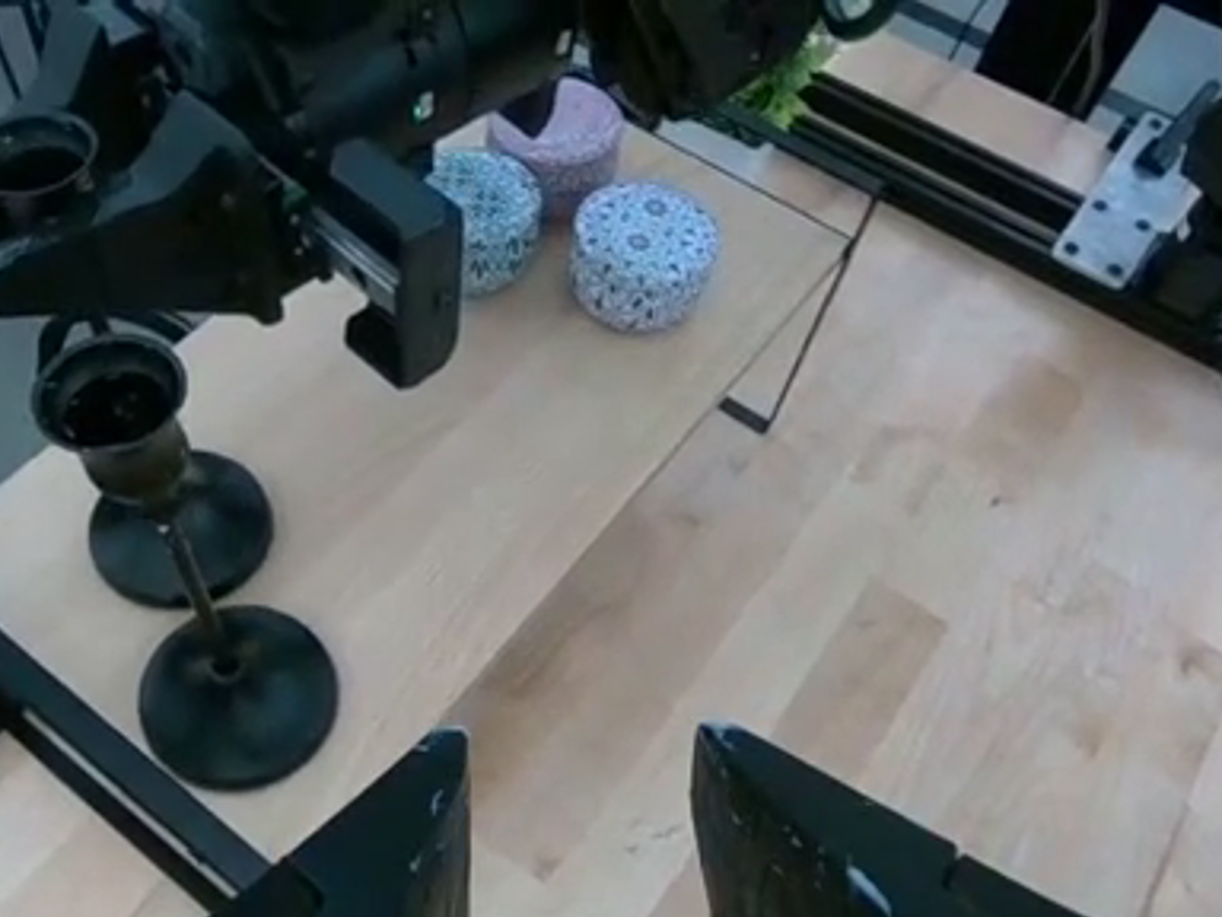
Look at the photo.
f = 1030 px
In reality, the round patterned puck at [644, 256] is 60 millimetres wide.
Seen from the camera, the round patterned puck at [644, 256] lies at a depth of 425 millimetres.
